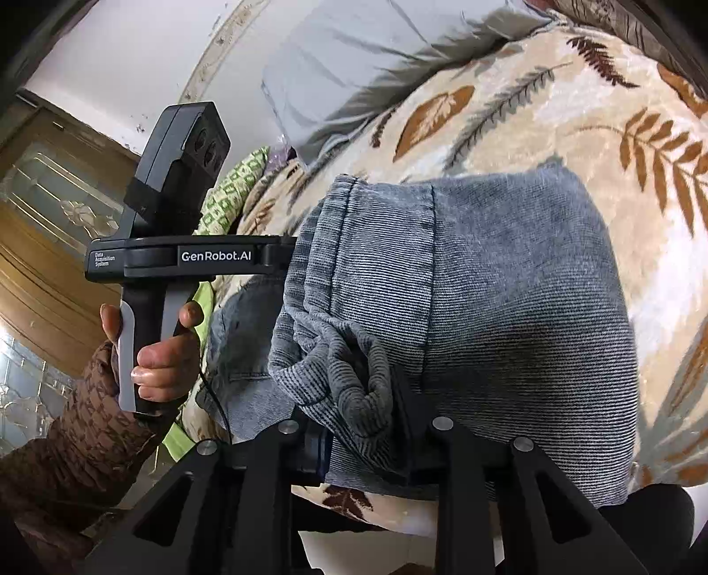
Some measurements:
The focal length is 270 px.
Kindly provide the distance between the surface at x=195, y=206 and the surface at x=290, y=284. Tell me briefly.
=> I get 9.9 centimeters.
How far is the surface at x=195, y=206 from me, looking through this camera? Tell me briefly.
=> 15.4 centimeters.
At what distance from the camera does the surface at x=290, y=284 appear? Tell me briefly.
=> Its depth is about 13.1 centimeters.
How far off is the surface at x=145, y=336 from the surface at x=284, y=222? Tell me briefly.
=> About 40.0 centimeters, straight-line.
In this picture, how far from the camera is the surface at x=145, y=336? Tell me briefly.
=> About 13.6 centimeters.
